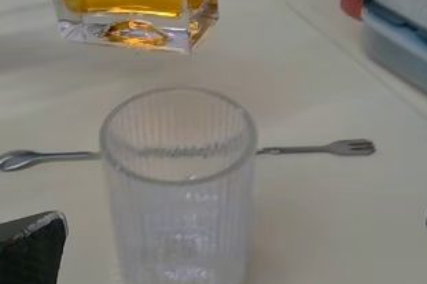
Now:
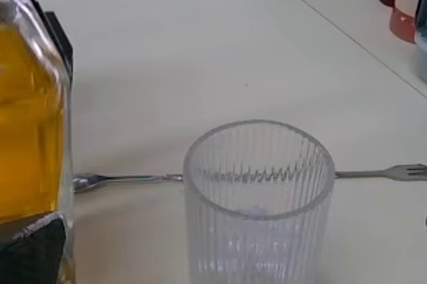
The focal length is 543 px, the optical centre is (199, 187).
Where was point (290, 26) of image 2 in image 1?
[240, 4]
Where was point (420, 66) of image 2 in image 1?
[368, 43]
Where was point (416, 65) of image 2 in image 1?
[364, 42]
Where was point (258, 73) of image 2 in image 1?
[205, 50]
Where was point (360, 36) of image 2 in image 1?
[310, 14]
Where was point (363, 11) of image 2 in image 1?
out of view
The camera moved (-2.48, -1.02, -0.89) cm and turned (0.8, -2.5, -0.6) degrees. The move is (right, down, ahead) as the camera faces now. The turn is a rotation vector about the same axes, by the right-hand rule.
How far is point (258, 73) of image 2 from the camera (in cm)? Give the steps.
In image 1: (205, 50)
Lens distortion: small
Corrected for the turn = (205, 50) rotated by (-0.8, 2.5, 0.6) degrees = (230, 58)
Disparity in x = 230 - 258 = -28 px
Pixels from centre = 230 - 199 = 31 px
Depth = (focal length * move right - pixels from centre * move ahead) / disparity = (543 * (-2.48) - 31 * (-0.89)) / (-28) = (-1346.64 - (-27.59)) / (-28) = -1319.05 / (-28) = 47.1 cm
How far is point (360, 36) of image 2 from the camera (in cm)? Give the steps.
In image 1: (310, 14)
Lens distortion: small
Corrected for the turn = (310, 14) rotated by (-0.8, 2.5, 0.6) degrees = (336, 22)
Disparity in x = 336 - 360 = -24 px
Pixels from centre = 336 - 199 = 137 px
Depth = (focal length * move right - pixels from centre * move ahead) / disparity = (543 * (-2.48) - 137 * (-0.89)) / (-24) = (-1346.64 - (-121.93)) / (-24) = -1224.71 / (-24) = 51.0 cm
